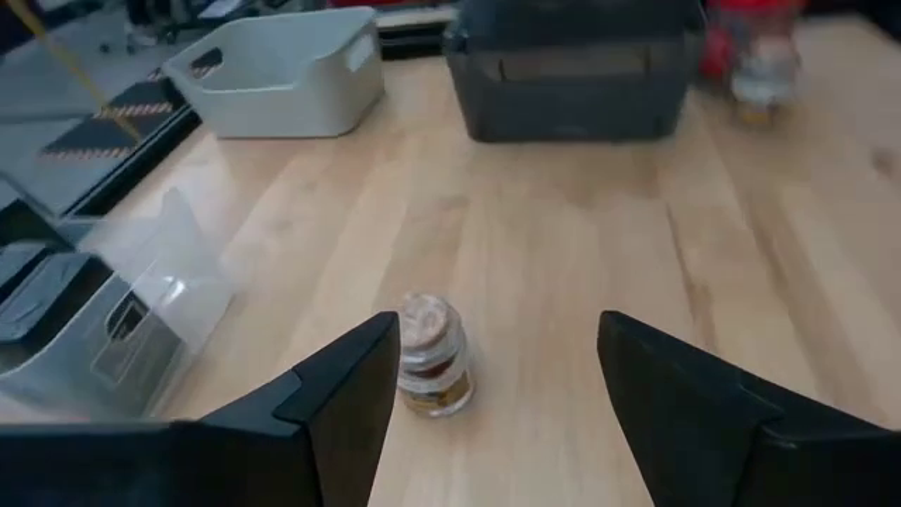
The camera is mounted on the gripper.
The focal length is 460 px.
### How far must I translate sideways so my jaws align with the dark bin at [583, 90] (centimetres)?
right: 8.7 centimetres

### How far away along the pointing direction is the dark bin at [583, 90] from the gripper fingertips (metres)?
roughly 0.271 metres

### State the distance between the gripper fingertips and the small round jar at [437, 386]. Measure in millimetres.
roughly 113 millimetres

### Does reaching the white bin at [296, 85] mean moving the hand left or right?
left

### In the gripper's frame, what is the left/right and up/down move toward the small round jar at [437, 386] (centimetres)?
left: 1.8 centimetres, down: 7.4 centimetres

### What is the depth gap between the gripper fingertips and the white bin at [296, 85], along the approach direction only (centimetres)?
roughly 34.6 centimetres

